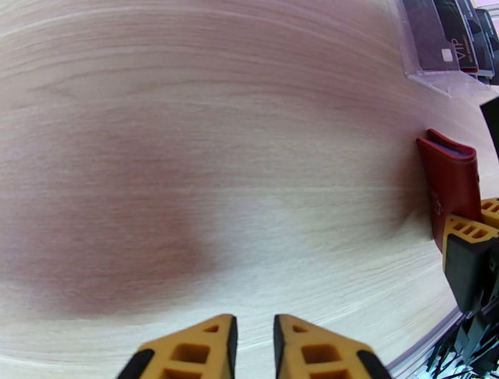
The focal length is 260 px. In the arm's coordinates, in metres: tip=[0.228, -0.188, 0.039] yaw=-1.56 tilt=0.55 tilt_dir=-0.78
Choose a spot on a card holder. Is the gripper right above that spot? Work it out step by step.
Card holder: at (452, 187)
Going straight down, the gripper lands at: (227, 287)
Error right in the image: about 0.148 m
Error up in the image: about 0.048 m
Image right, in the arm's axes = (cos(yaw), sin(yaw)) = (cos(-1.56), sin(-1.56)) = (0.011, -1.000)
Image up, in the arm's axes = (-sin(yaw), cos(yaw)) = (1.000, 0.011)
Move = error right * image right + error up * image up = 0.148 * (0.011, -1.000) + 0.048 * (1.000, 0.011) = (0.050, -0.147) m
New position = tip + move = (0.228, -0.188) + (0.050, -0.147) = (0.278, -0.335) m
Length of the move = sqrt(0.050^2 + (-0.147)^2) = 0.155 m
Lined up (within 0.02 m)? 0.155 >= 0.02, so no
